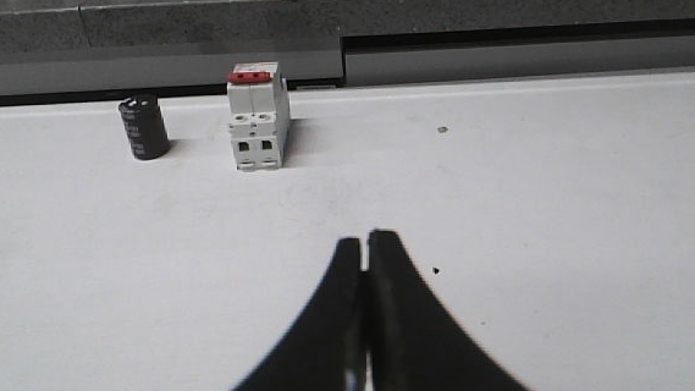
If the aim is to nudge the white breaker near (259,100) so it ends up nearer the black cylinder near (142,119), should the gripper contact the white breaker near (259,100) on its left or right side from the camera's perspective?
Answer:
right
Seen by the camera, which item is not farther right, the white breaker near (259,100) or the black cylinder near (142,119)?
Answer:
the black cylinder
